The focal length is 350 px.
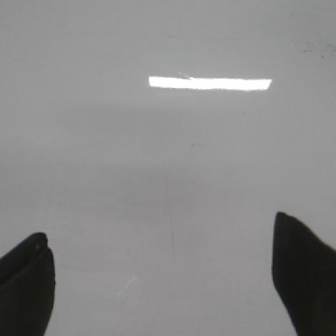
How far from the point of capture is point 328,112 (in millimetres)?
329

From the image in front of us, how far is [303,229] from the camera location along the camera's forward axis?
10.9 cm

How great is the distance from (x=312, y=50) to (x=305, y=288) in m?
0.279

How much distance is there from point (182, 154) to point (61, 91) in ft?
0.426

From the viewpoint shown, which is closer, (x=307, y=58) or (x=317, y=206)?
(x=307, y=58)

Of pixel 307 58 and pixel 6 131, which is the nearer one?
pixel 307 58

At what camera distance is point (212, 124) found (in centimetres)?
33.5

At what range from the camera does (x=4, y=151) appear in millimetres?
348

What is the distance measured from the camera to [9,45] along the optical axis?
0.328 m

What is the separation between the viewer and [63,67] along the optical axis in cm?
33.0

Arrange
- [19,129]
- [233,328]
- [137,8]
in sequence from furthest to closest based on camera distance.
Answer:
[233,328]
[19,129]
[137,8]

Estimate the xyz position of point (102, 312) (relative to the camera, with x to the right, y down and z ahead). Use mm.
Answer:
(-69, 152, 377)

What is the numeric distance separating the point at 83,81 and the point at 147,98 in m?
0.064

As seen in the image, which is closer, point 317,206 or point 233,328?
point 317,206

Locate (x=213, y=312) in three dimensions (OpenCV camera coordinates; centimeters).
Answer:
(4.7, 14.9, 37.3)

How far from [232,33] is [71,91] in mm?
159

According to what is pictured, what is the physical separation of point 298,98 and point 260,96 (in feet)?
0.112

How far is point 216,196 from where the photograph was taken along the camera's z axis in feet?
1.140

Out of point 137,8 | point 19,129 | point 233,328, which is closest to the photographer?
point 137,8

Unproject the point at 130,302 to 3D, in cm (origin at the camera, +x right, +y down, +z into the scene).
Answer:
(-3.9, 14.0, 37.3)

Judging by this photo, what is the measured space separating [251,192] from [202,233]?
6.3cm

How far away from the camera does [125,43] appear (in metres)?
0.324

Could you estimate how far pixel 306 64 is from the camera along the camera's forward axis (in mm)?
322
